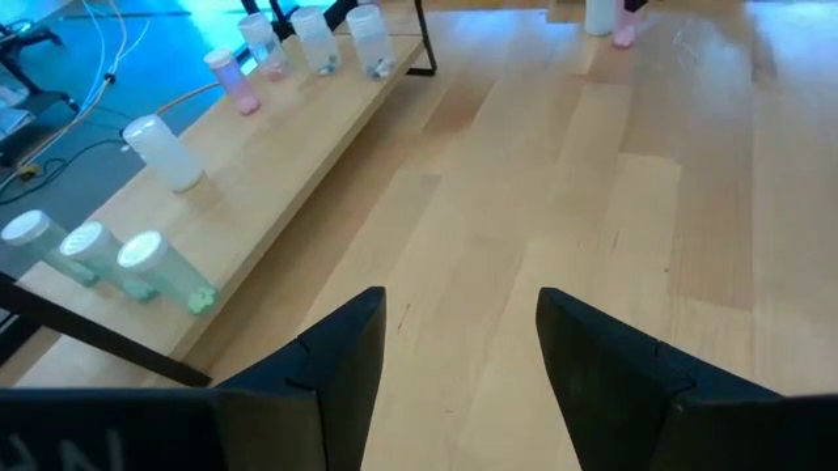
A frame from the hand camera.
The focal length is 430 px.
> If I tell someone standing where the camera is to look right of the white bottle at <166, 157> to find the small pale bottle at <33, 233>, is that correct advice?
no
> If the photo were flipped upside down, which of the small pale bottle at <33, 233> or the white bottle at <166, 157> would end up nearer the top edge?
the small pale bottle
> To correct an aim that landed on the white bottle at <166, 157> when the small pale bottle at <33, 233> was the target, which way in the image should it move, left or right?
left
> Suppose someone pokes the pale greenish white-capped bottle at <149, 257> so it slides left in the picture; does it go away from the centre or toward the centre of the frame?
away from the centre
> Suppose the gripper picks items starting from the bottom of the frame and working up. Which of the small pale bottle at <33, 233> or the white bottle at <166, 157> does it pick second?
the white bottle
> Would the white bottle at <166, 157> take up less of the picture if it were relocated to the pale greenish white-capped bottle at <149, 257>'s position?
no
